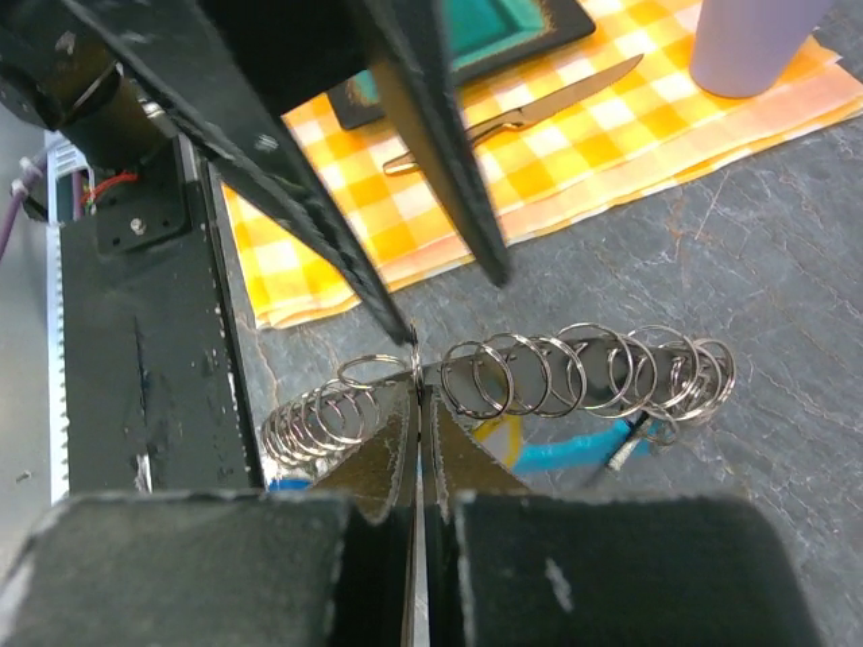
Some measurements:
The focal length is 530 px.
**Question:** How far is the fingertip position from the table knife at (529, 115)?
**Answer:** Approximately 307 millimeters.

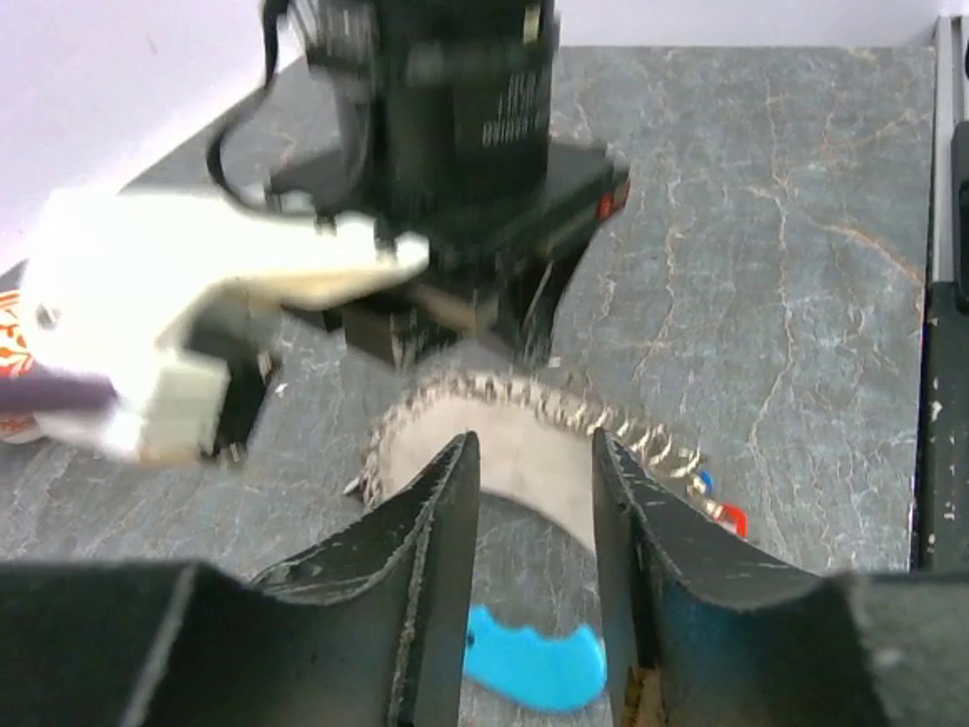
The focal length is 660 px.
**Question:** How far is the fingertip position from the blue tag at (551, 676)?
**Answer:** Approximately 152 millimeters.

